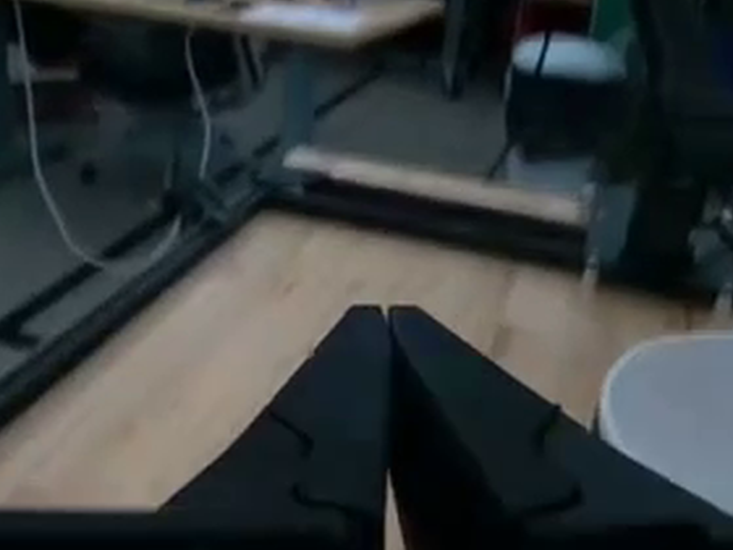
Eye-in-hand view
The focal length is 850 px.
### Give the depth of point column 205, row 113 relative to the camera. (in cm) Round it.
280

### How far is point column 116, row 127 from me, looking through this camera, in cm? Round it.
346

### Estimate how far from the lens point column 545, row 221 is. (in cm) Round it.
83

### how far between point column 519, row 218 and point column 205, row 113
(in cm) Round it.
214

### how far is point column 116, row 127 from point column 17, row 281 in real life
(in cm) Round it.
126

